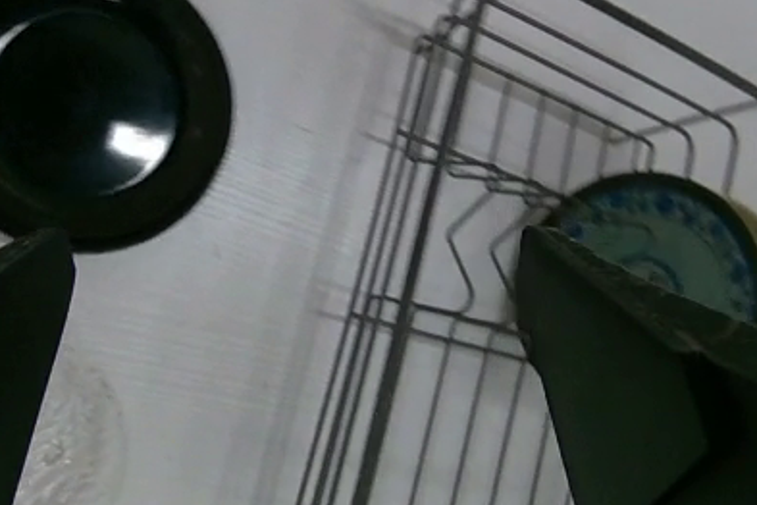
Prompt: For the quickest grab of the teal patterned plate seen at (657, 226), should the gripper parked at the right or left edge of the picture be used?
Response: right

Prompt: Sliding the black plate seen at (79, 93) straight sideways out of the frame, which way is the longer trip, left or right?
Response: right

